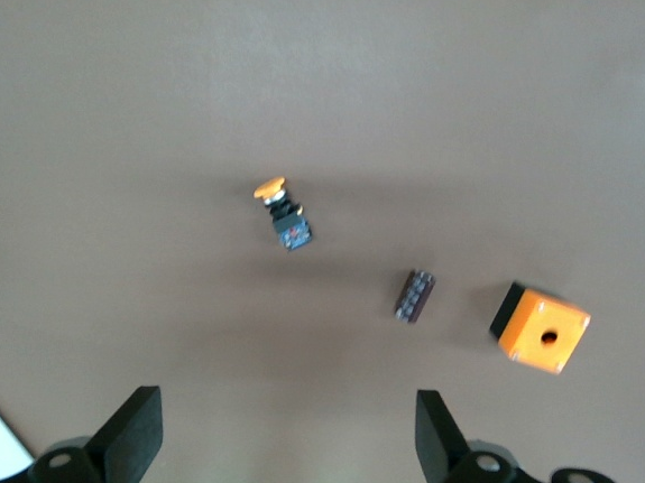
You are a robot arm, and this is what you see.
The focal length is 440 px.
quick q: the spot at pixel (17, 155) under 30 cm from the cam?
No

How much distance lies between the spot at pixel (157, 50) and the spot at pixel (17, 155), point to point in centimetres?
20.4

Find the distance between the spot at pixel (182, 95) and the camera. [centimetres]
47.8

